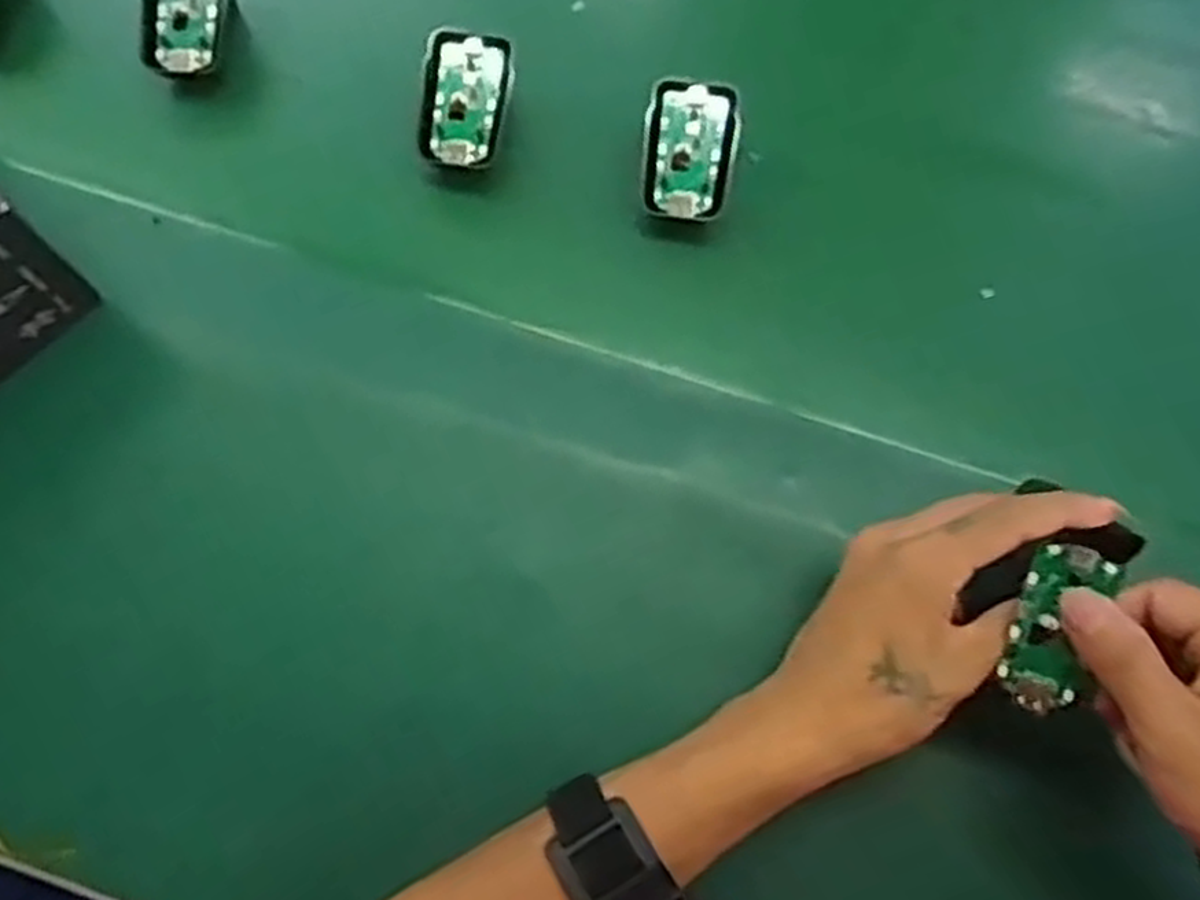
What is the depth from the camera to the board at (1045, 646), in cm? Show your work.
Edge pixels: (1087, 548), (1034, 714)
True size across the view: about 6.7 cm
Apparent size = sqrt((1087 - 1034)^2 + (714 - 548)^2) = 174 px
Focal length: about 1050 px
Distance from the camera = focal length * true size / apparent size = 1050 * 6.7 / 174 = 40.4 cm
